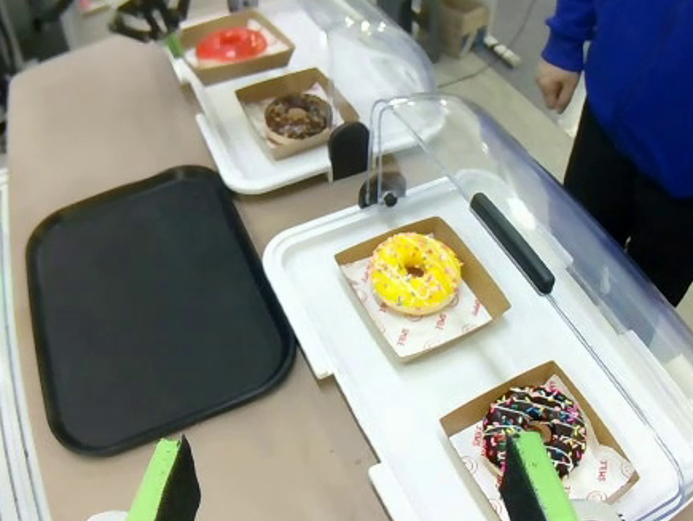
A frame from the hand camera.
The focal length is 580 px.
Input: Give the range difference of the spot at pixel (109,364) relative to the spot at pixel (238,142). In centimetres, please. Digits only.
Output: -20
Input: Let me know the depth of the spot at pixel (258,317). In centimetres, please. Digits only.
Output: 59
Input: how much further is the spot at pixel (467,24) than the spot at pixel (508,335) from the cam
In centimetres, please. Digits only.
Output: 165
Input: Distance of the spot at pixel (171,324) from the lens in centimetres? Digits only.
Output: 59
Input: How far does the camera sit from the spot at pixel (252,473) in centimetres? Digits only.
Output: 49
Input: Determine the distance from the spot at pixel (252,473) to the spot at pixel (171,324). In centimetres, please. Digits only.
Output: 19
